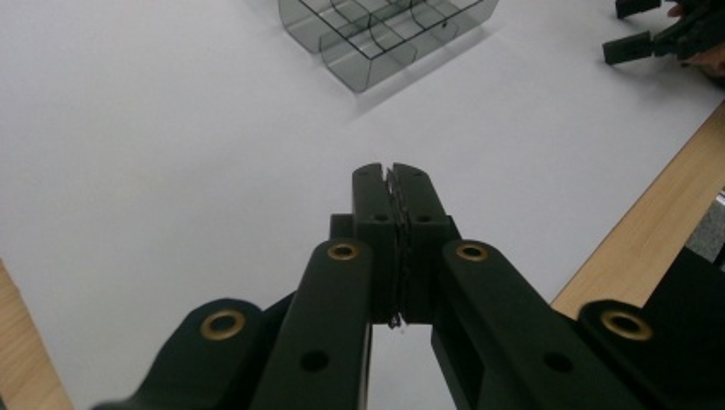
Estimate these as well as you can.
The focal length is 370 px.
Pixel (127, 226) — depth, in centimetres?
24.4 centimetres
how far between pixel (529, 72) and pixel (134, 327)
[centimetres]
39.6 centimetres
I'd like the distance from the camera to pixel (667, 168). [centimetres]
34.1 centimetres
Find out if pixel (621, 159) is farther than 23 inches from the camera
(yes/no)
no
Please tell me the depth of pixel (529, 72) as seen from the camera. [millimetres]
372 millimetres
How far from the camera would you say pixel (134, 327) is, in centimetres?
21.5 centimetres
